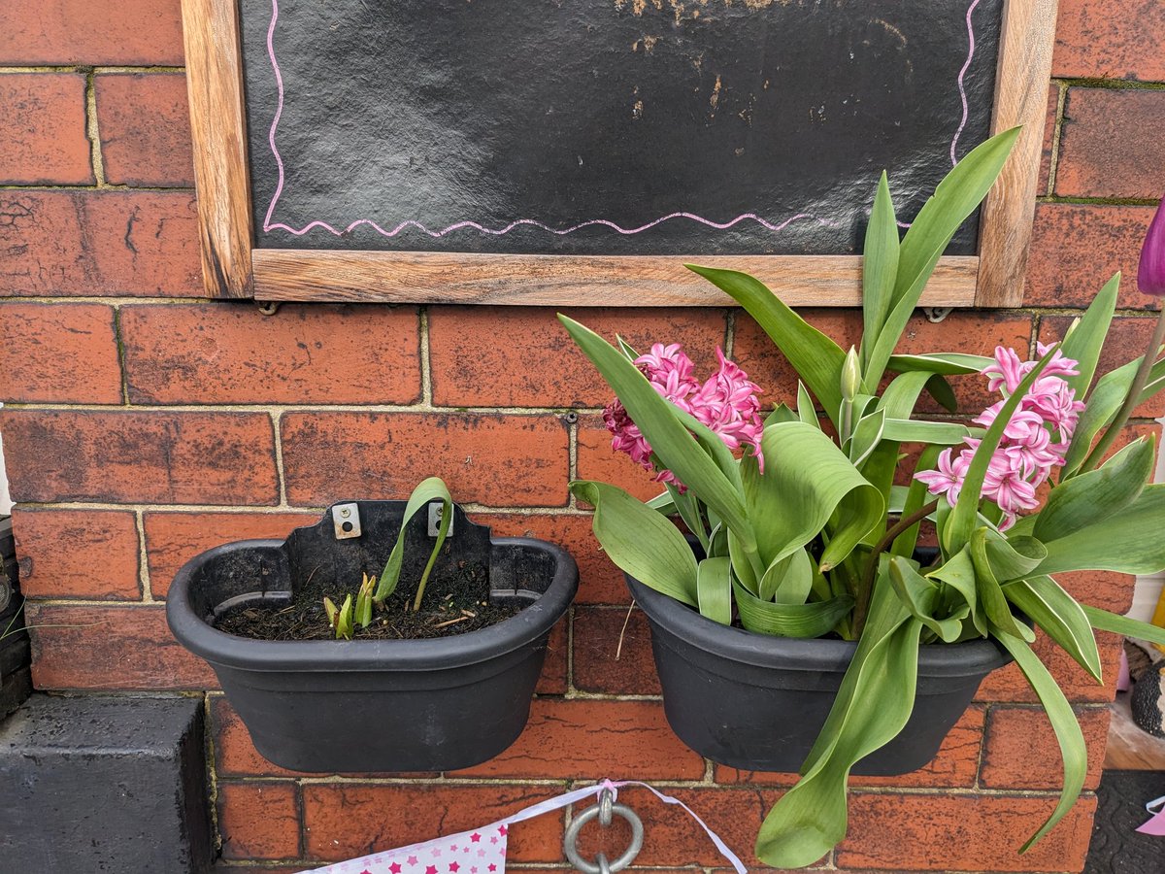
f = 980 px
**what is distance between the black plastic wall planter at (377, 676) and the weathered brick at (275, 359)
Measure in centimetres.**
28.2

**For a two-finger grasp, how wide is the black plastic wall planter at (377, 676) in centimetres?**
25.0

**How long is the weathered brick at (275, 359) at its longest point in centimetres?**
23.0

**Does the weathered brick at (275, 359) or the black plastic wall planter at (377, 676) sit farther from the camera?**
weathered brick

**So how long's the black planter rim at (368, 649) in centimetres?**
24.5

